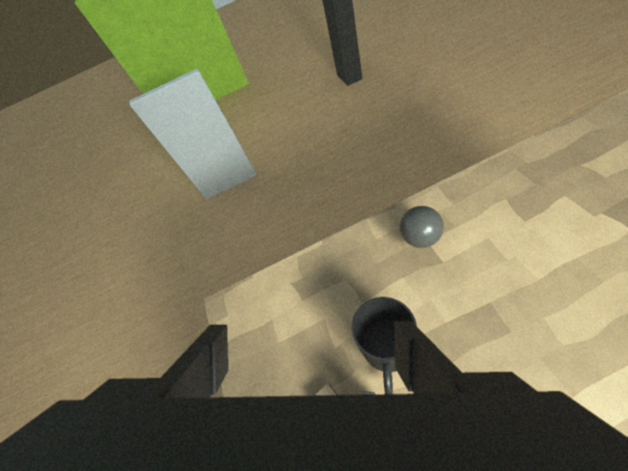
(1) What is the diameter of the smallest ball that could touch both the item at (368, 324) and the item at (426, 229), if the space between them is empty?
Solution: ~12.6 cm
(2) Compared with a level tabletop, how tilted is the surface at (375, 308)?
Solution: ~89°
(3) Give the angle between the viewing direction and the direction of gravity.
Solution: ~36°
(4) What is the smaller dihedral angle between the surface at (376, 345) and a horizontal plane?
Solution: ~0°
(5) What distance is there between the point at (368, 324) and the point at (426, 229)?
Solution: ~18.1 cm
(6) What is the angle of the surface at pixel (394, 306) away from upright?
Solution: ~1°
